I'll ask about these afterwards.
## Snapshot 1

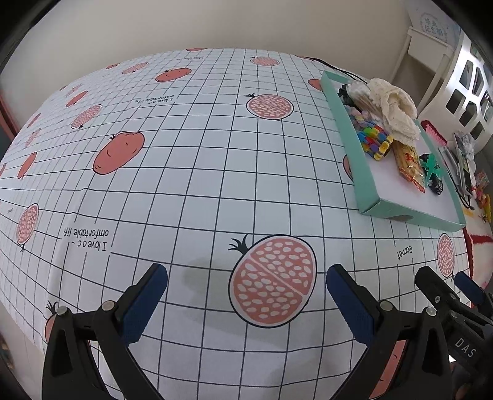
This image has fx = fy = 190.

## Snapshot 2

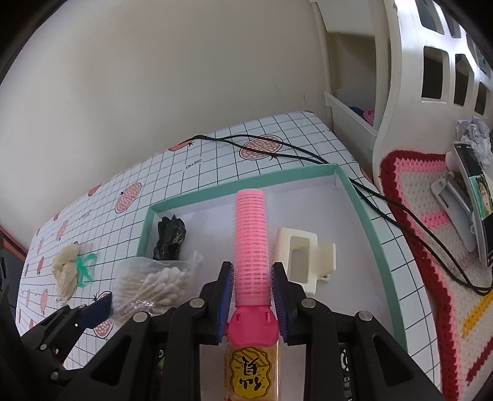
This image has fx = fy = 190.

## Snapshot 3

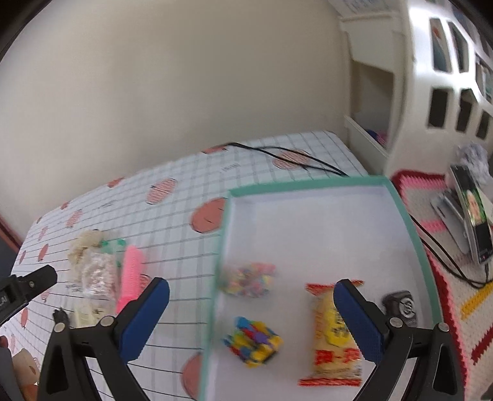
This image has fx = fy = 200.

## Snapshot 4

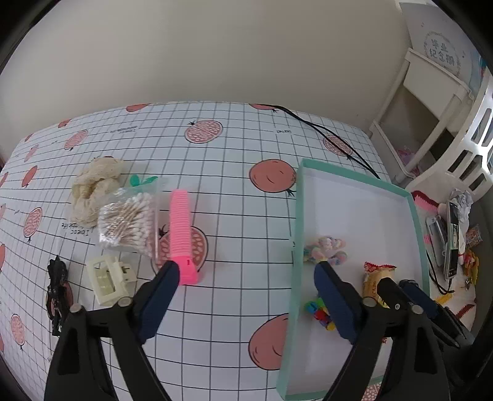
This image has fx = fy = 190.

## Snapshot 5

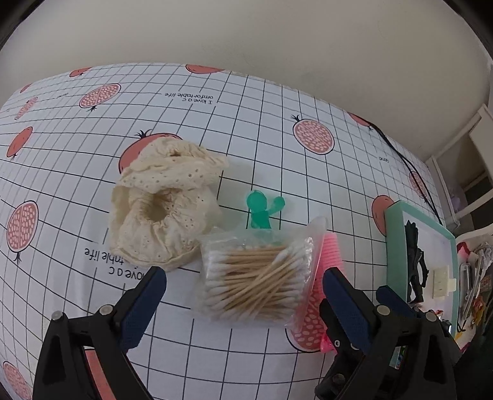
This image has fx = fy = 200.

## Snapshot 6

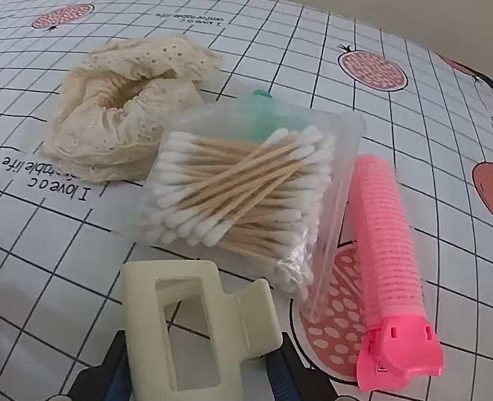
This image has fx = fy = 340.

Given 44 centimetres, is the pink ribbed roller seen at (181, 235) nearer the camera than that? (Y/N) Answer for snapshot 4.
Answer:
Y
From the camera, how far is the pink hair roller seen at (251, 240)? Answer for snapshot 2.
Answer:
11.6 centimetres
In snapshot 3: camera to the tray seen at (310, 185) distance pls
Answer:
25.7 centimetres
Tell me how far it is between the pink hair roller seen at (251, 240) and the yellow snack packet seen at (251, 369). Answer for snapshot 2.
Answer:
8.9 centimetres
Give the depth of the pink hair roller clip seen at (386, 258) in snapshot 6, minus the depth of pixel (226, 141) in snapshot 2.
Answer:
-17.2 centimetres
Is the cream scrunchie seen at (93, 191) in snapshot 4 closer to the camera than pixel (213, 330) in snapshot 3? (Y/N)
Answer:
N
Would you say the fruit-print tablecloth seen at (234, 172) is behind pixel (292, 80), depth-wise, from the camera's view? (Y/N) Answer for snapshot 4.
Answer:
N
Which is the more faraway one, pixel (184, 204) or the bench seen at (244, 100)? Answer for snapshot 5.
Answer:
The bench seen at (244, 100)
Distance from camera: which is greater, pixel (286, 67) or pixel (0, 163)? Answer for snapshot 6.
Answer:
Pixel (286, 67)
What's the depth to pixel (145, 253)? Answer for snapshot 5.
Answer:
11.4 centimetres
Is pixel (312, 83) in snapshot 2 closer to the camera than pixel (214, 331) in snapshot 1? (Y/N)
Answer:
N
